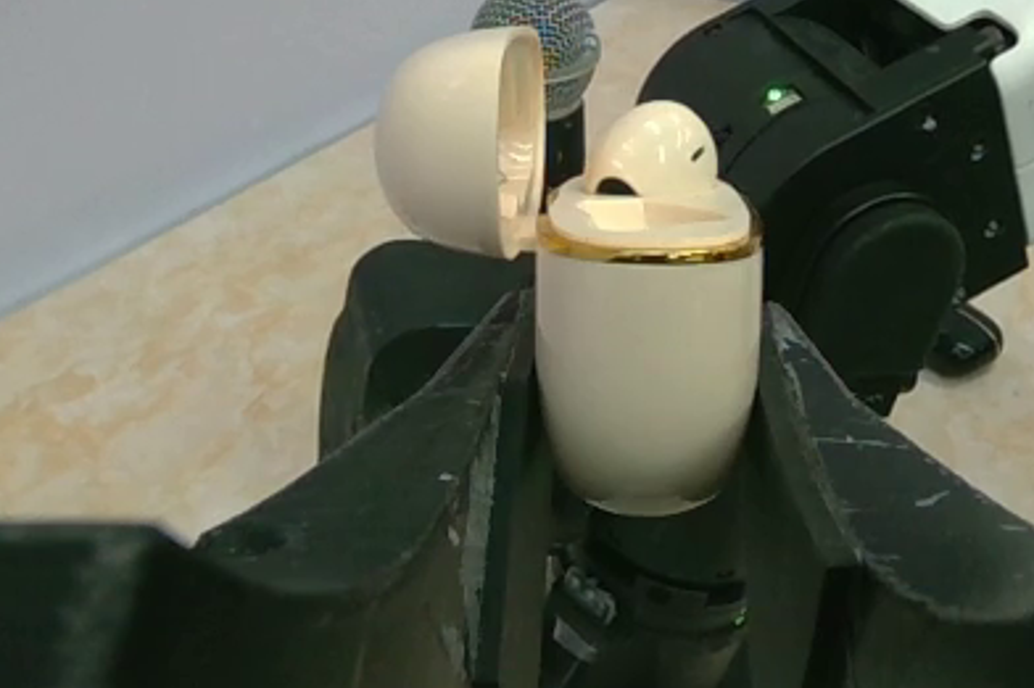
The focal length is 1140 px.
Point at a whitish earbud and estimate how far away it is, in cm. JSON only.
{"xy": [650, 159], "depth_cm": 11.0}
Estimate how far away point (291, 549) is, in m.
0.071
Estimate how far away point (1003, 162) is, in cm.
23.4
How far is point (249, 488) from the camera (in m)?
0.525
